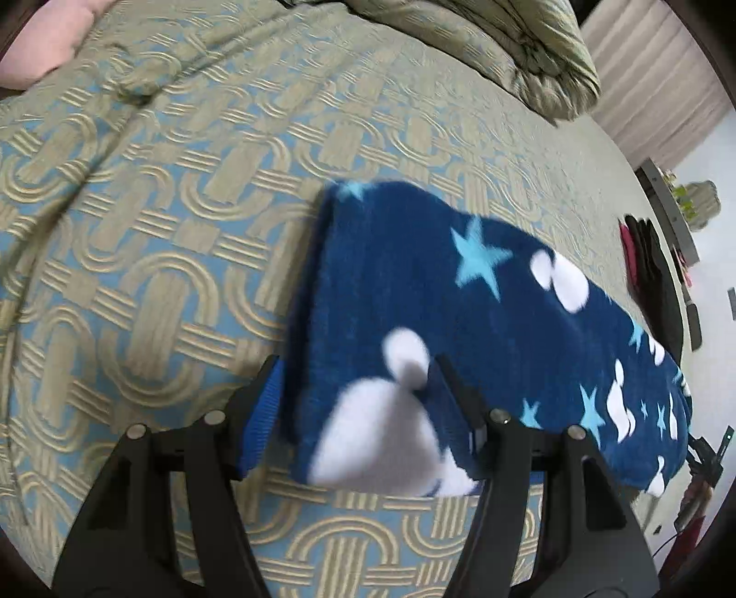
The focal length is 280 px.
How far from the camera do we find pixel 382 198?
161 mm

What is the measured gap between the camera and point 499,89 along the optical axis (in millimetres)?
390

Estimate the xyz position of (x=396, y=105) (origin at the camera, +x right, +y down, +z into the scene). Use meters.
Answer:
(0.042, -0.200, 0.247)

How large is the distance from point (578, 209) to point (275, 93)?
42.2 cm

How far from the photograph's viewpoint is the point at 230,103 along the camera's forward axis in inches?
7.40

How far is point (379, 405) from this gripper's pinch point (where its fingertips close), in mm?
23

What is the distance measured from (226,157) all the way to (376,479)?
21.8cm

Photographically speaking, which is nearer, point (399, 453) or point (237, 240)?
point (399, 453)

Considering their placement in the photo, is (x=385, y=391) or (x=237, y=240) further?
(x=237, y=240)

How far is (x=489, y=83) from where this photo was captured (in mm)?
386

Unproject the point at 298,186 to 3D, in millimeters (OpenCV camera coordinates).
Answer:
(-40, -73, 179)

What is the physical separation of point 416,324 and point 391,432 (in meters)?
0.056

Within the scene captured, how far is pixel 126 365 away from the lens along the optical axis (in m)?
0.111

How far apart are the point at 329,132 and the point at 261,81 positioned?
105 mm

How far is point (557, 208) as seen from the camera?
0.280m

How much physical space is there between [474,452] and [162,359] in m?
0.149

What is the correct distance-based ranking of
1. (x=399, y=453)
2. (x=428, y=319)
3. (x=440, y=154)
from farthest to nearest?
(x=440, y=154), (x=428, y=319), (x=399, y=453)

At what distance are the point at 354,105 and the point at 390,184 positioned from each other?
0.131m

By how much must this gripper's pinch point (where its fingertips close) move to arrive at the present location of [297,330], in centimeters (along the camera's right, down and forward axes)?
(-2.9, -1.6, 0.8)

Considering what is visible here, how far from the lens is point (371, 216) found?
15.4 centimetres

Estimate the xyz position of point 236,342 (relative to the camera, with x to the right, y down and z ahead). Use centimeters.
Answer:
(-6.3, 2.5, 13.7)

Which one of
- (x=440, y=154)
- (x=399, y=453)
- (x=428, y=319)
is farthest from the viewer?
(x=440, y=154)

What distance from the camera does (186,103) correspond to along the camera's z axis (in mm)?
175

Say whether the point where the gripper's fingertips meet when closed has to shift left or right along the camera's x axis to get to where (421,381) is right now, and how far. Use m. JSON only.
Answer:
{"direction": "right", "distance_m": 0.031}

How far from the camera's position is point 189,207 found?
0.152 m

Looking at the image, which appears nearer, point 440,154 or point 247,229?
point 247,229

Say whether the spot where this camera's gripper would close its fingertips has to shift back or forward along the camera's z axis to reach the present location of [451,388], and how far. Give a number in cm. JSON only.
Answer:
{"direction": "back", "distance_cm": 3.9}
